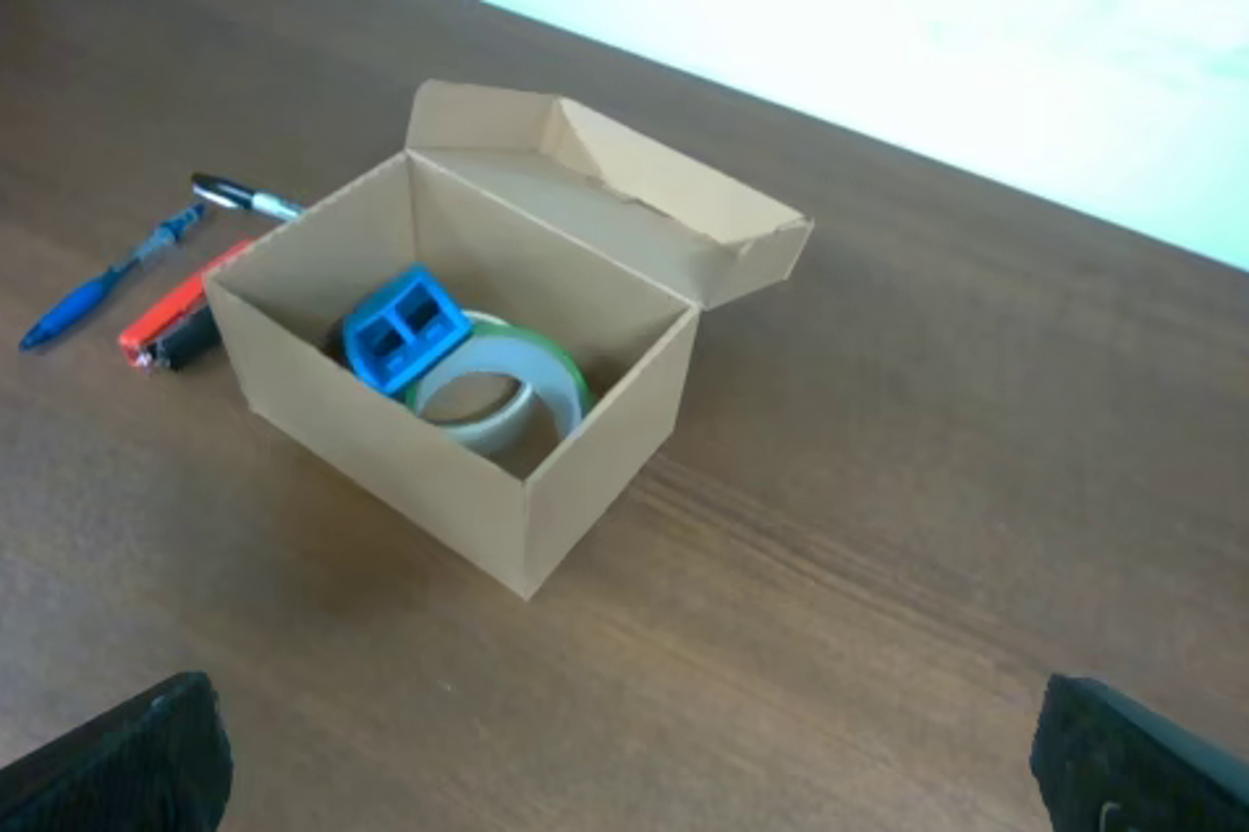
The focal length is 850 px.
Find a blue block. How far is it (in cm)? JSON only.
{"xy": [404, 325], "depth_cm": 40.0}
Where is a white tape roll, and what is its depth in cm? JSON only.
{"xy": [504, 351], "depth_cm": 42.0}
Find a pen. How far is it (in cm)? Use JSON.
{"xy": [85, 299], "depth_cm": 49.4}
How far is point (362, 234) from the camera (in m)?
0.46
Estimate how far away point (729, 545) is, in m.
0.45
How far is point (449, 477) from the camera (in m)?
0.37
